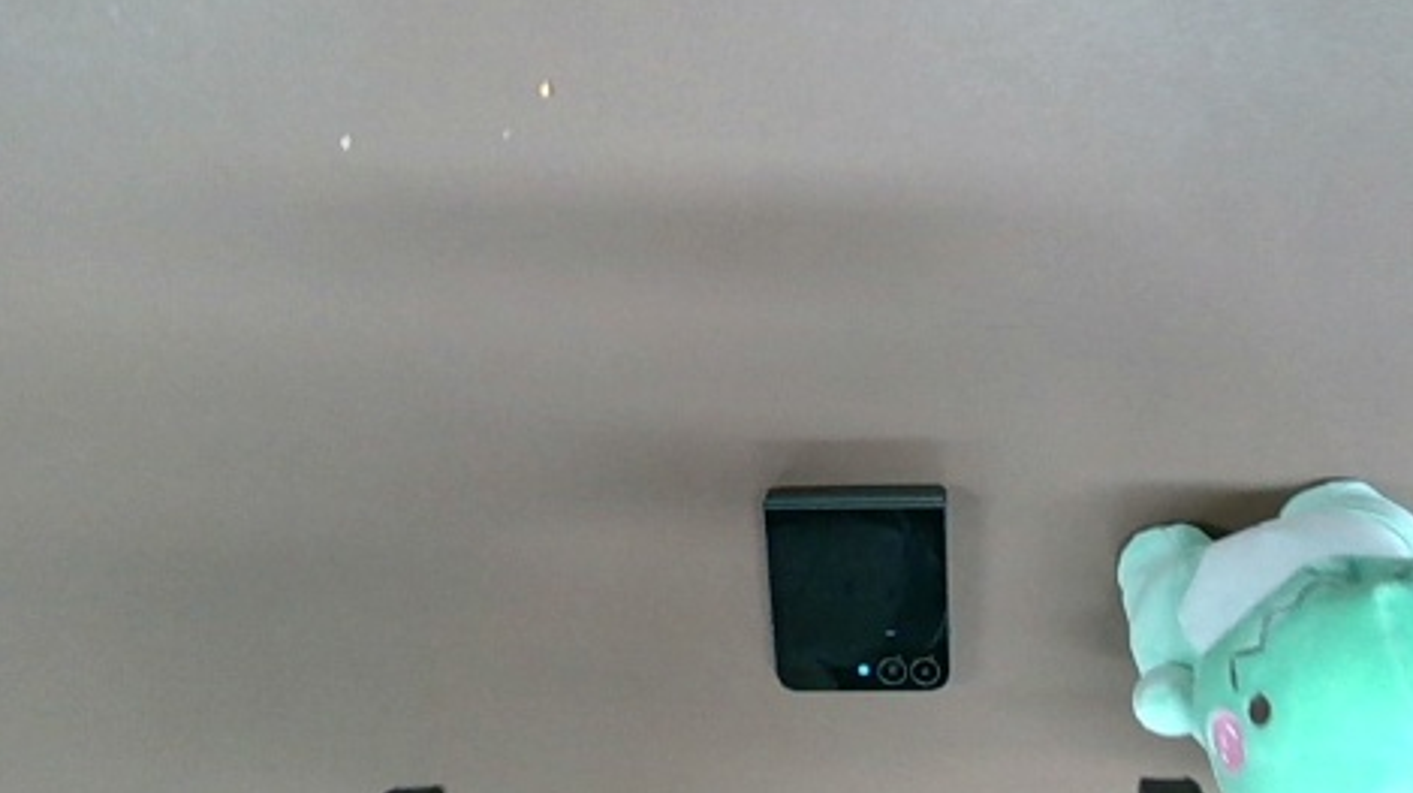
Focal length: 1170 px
(1) Estimate the black phone at (854, 553)'s real width, not how big it looks in the image. No need to be exact.
Solution: That'd be about 69 millimetres.
(2) Tell me the distance between the camera and the black phone at (854, 553). No need to be exact.
Solution: It's about 451 millimetres away.
